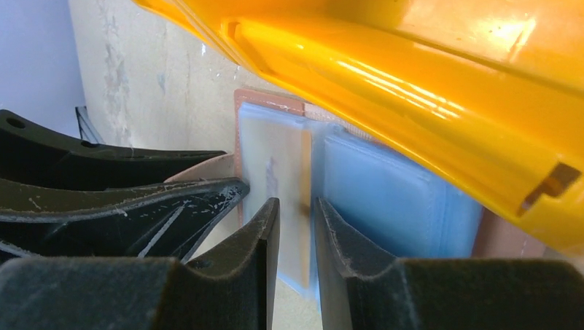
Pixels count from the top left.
1. From the camera, how far is the point at (7,30)? Give it in cm. Reply in plain English.
Approximately 47.9 cm.
2. Let me know the depth of the point at (353,193). Give it in cm. Reply in plain English.
Somewhere near 13.1 cm.
3. Measure the straight-line distance from the point at (531,105) to the point at (7,30). Give it in cm. Reply in plain English.
I get 65.5 cm.
4. Depth reading at the point at (448,148)? Give it in cm. Reply in plain English.
Roughly 6.7 cm.
5. Who's closer to the camera, the point at (213,167) or the point at (341,294)? Reply in plain English.
The point at (341,294) is in front.
6. What is the Euclidean distance between the point at (353,193) and the point at (210,101)? Give it in cm. Reply in plain English.
It's about 13.1 cm.
